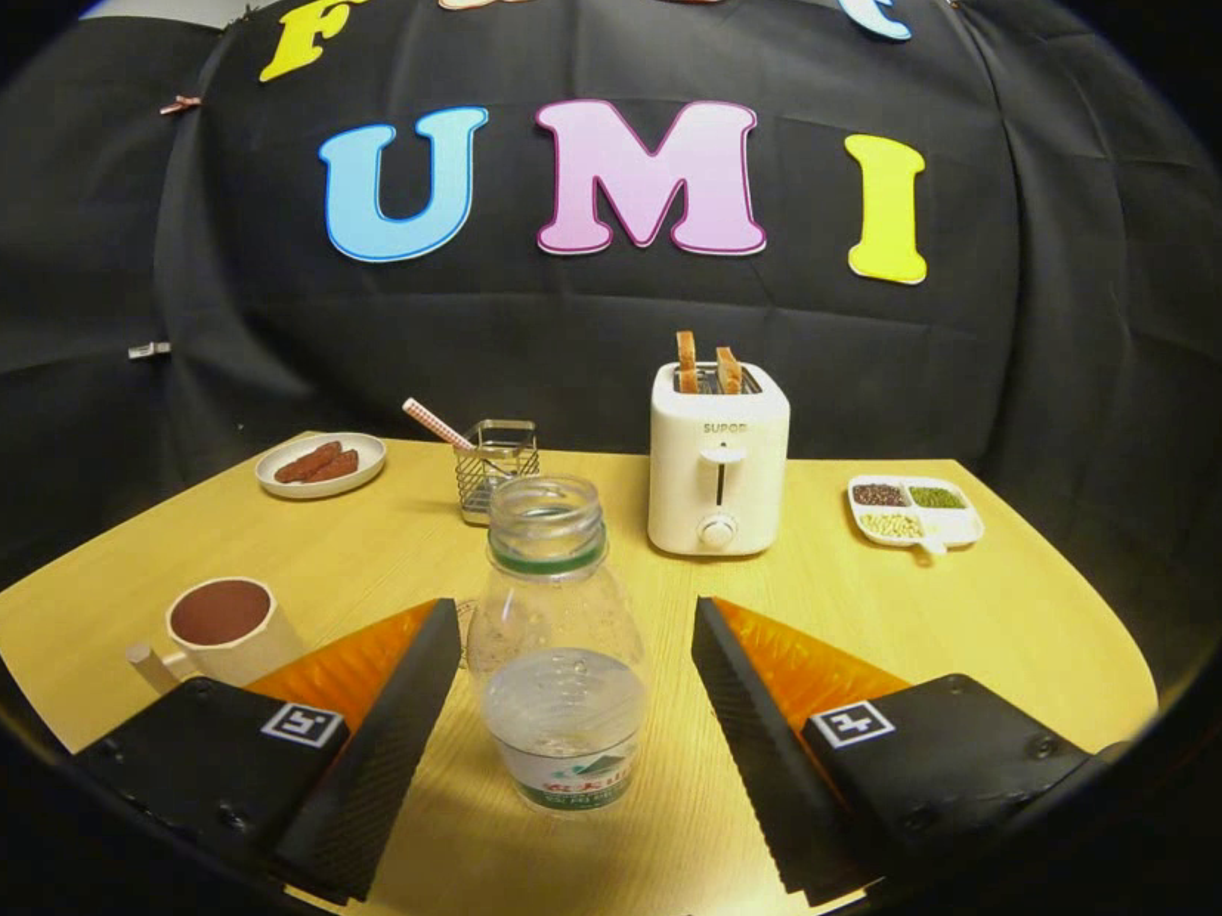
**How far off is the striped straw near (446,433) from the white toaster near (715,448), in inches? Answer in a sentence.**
The actual distance between the white toaster near (715,448) and the striped straw near (446,433) is close to 10.0 inches.

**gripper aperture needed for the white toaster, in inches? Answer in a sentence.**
To grasp the white toaster, the gripper must open about 4.6 inches.

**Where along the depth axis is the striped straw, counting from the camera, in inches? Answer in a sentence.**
The image puts the striped straw at a depth of 18.1 inches.

